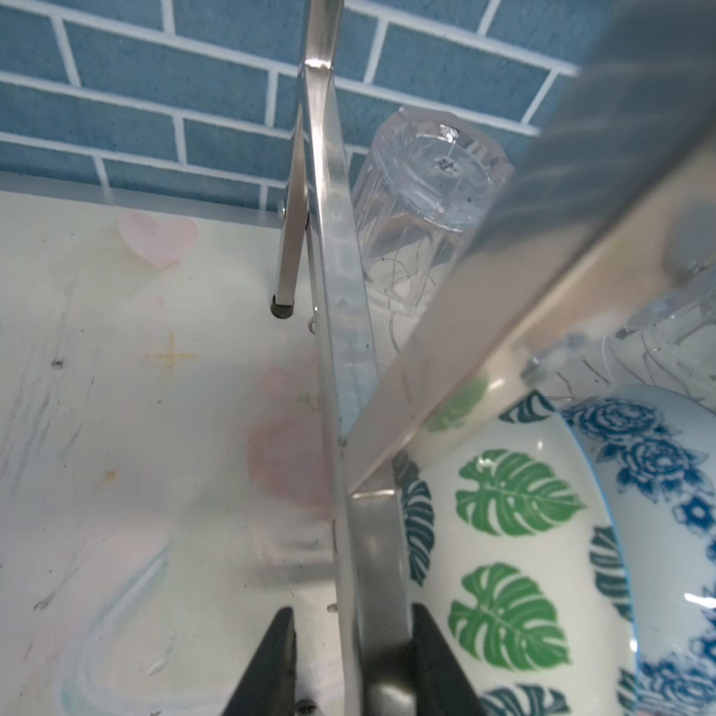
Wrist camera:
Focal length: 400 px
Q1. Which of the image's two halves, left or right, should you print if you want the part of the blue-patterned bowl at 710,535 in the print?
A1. right

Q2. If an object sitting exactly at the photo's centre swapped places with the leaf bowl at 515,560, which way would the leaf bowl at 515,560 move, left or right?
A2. left

